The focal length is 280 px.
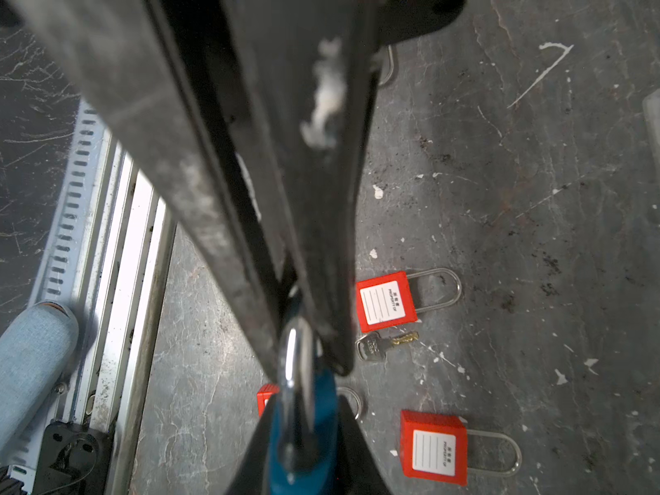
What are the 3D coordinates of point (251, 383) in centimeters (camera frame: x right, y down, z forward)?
(-7.4, 11.7, 25.2)

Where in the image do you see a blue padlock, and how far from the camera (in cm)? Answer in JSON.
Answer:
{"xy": [305, 424], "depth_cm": 5.6}

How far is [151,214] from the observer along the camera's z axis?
27.5cm

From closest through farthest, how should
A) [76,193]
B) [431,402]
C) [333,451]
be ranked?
[333,451]
[431,402]
[76,193]

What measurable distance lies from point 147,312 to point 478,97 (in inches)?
14.28

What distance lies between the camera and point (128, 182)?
0.276 m

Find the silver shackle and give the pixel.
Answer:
[297,364]

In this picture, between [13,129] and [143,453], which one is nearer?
[143,453]

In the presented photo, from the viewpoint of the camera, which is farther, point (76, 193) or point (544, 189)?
point (76, 193)

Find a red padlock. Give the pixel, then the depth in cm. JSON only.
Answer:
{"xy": [385, 300], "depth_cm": 22.9}

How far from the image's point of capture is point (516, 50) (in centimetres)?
25.6

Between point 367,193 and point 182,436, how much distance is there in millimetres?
274

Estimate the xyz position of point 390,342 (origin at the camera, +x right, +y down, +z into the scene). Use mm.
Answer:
(50, 77, 244)

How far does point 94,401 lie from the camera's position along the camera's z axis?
262mm

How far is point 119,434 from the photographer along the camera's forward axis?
0.845ft

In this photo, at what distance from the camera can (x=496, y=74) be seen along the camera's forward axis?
25.6 cm

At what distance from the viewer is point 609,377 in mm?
233

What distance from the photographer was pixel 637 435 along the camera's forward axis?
0.752ft

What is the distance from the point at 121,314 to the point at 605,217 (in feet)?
1.439

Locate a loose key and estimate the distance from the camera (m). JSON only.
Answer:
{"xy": [383, 347], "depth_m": 0.244}

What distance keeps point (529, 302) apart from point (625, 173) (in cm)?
12.1
